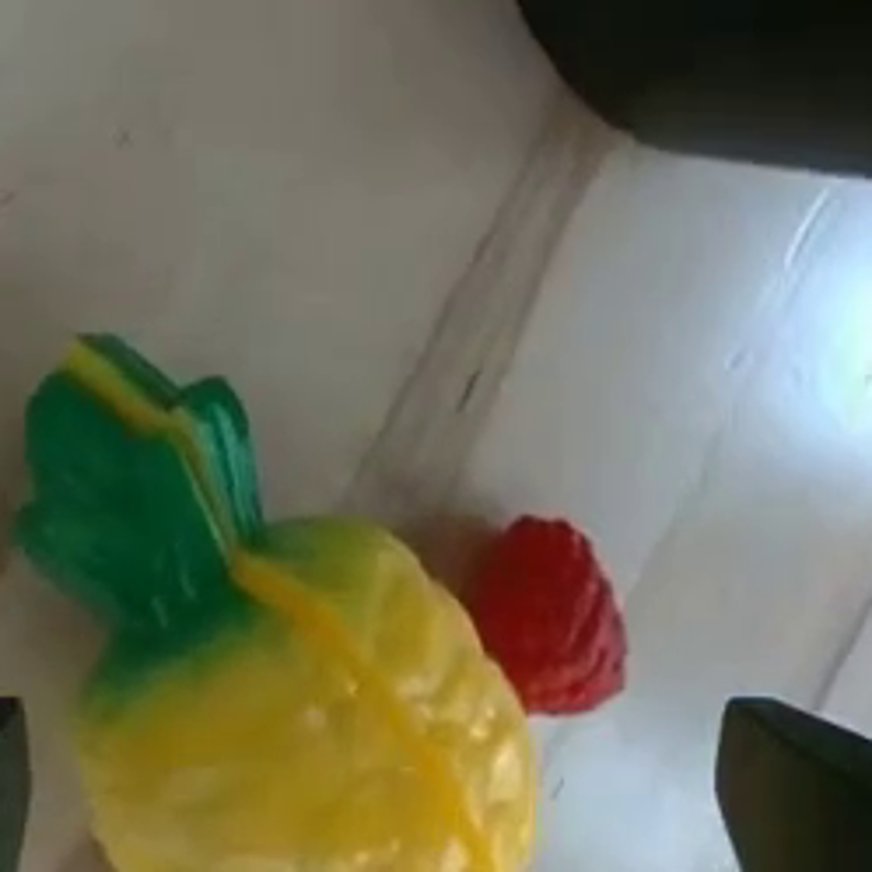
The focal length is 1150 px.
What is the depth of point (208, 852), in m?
0.11
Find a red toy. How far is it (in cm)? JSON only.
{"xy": [541, 597], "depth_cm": 15.6}
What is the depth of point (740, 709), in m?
0.11
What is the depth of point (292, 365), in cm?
14.7
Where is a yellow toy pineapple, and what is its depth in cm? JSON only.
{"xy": [309, 754], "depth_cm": 11.0}
